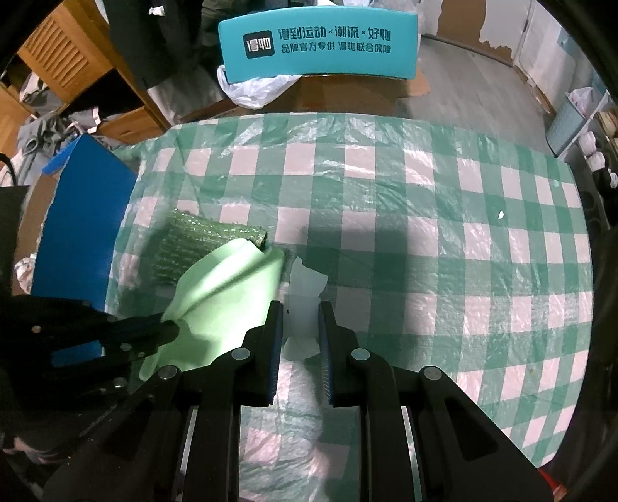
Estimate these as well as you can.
The distance from the camera to the cloth at (228, 286) is 18.6 cm.
From where the picture was taken, pixel (471, 127) is about 61.4 cm away.
From the lens, pixel (167, 184) is about 23.8 cm away.
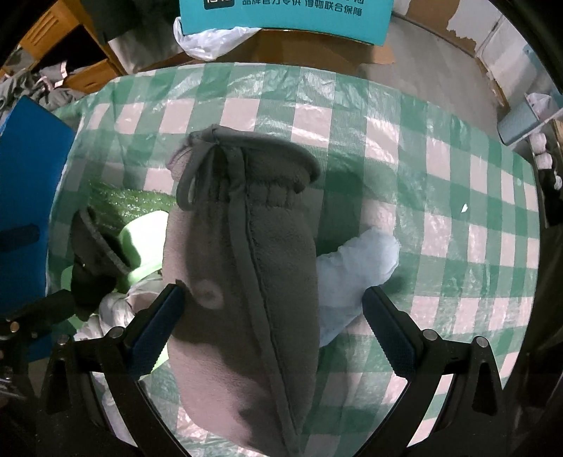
The distance from the camera to the grey fleece pouch at (239, 281) is 9.1 cm.
From where the picture was taken, the light blue cloth at (358, 266) is about 11.6 cm away.
From the lens, pixel (349, 377) is about 13.8 cm away.
